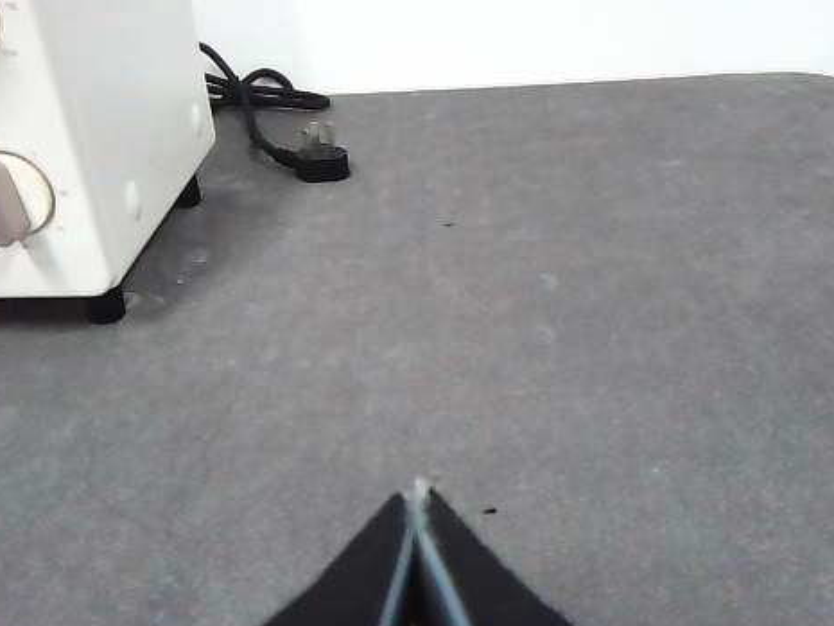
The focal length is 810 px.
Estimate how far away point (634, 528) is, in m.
0.28
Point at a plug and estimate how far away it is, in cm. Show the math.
Position in the image: (321, 160)
Edge pixels: (293, 152), (347, 152)
Size in pixels = 347 - 293 = 54 px
Physical size ≈ 3.9 cm
Depth = focal length · physical size / size in pixels = 810 · 3.9 / 54 = 58.5 cm
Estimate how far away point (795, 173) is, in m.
0.55
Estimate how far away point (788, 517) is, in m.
0.29
